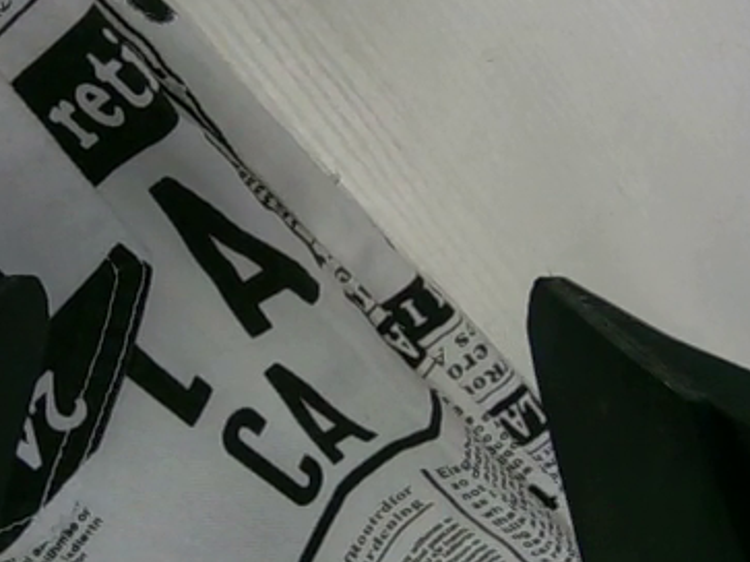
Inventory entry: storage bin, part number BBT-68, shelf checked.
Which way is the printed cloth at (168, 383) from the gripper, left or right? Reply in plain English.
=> To reach the printed cloth at (168, 383), the hand has to go left.
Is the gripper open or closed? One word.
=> Open
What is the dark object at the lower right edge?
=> A gripper finger
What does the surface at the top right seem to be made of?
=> It seems to be made of pale wood or a wood-look material.
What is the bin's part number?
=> The storage bin's part number is BBT-68.
